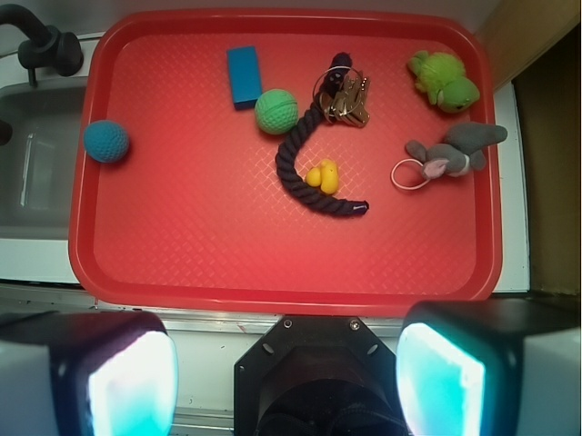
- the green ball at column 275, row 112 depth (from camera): 0.278 m
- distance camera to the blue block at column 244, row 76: 0.298 m
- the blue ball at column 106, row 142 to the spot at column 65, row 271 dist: 0.145 m
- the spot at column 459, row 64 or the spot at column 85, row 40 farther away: the spot at column 85, row 40
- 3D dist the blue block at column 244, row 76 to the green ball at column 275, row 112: 0.058 m
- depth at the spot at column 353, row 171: 0.297 m
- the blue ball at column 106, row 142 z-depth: 0.279 m
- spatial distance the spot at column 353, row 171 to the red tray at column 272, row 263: 0.121 m
